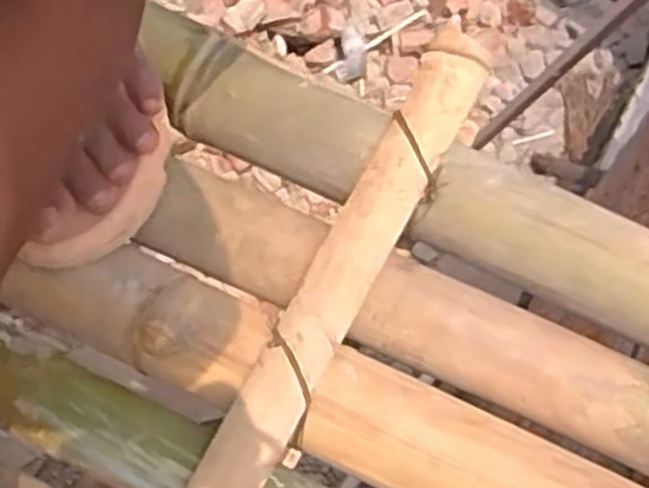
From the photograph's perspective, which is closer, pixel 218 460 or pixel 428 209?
pixel 218 460

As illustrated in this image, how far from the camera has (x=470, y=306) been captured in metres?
0.441

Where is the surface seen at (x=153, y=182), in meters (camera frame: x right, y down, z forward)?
(-0.094, -0.032, 0.457)

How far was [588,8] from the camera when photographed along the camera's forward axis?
271.1 cm

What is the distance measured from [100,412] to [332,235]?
0.158 metres

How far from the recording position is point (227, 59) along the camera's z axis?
48.4 centimetres

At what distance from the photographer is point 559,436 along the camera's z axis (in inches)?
17.22

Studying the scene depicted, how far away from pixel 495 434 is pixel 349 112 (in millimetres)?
201

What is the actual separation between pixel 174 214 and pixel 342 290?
0.372 ft

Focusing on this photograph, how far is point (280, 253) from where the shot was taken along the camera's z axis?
1.503 feet

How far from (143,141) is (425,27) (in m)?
2.526

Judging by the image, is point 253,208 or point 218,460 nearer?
point 218,460

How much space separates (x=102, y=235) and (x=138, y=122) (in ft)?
0.211

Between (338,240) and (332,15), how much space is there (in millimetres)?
2508

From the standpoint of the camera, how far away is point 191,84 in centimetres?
48.2

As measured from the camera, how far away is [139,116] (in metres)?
0.449

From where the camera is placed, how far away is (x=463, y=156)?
1.515ft

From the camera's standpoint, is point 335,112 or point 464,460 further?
point 335,112

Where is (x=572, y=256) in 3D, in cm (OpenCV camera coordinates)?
(14.0, 0.8, 44.5)

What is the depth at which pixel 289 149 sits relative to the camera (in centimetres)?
47.1

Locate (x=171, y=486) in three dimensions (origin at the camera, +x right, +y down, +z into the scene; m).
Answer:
(-0.081, 0.129, 0.415)
